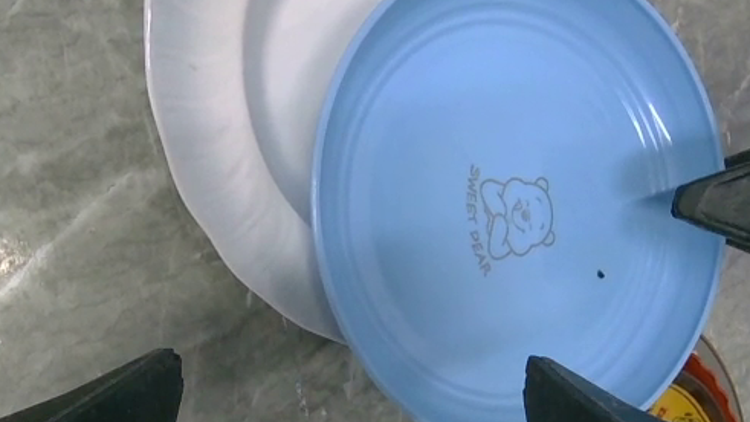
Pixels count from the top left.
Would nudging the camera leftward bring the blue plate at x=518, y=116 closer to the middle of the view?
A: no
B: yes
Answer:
A: no
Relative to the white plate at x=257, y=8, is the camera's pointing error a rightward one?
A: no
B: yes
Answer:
B: yes
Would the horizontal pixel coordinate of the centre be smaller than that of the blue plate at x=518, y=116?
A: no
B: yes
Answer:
B: yes
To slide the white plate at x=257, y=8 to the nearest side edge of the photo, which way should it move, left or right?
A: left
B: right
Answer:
A: left
